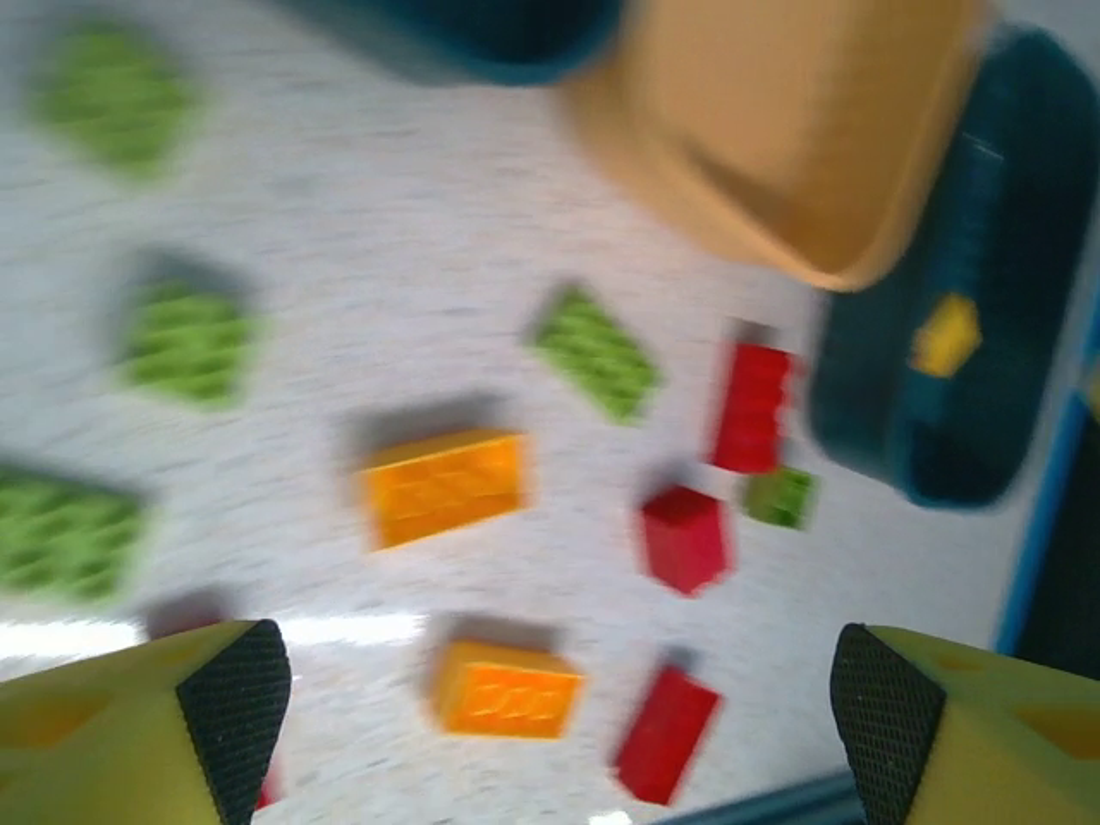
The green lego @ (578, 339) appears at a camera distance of 279 millimetres.
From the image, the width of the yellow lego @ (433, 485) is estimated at 34 millimetres.
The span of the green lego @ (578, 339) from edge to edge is 31 millimetres.
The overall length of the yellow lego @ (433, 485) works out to 63 millimetres.
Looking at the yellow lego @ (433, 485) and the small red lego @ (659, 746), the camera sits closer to the yellow lego.
